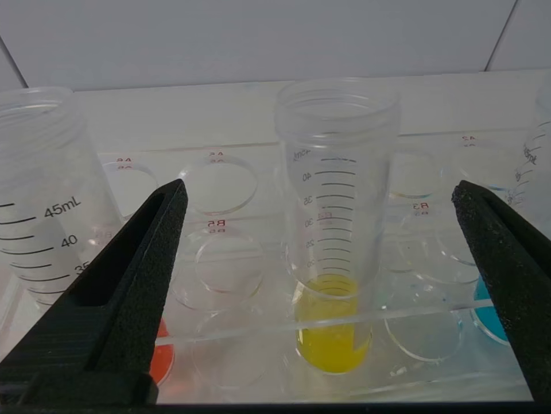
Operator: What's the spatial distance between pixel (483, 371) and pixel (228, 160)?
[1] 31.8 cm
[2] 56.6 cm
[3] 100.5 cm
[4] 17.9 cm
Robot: 4
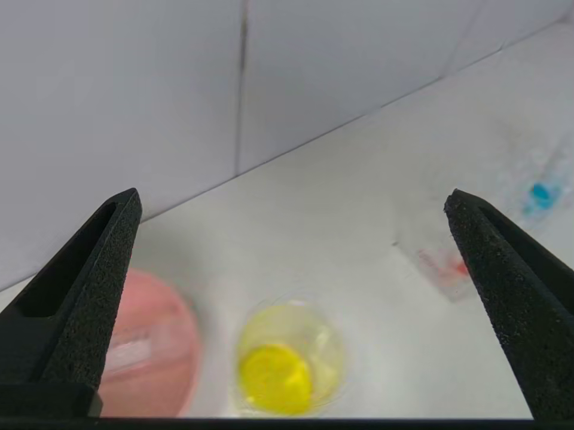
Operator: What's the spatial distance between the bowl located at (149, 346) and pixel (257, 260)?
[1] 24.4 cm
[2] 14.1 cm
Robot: 2
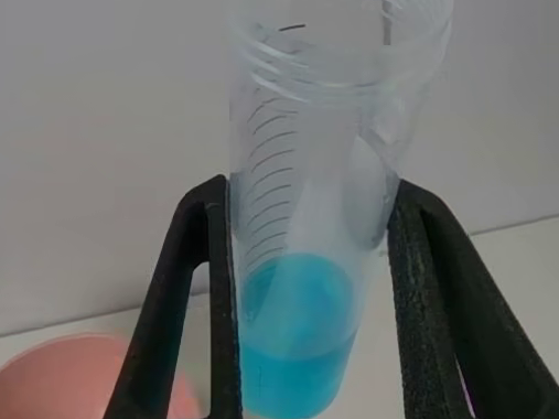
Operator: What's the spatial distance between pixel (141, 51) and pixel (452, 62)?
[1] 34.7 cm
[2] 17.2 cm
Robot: 2
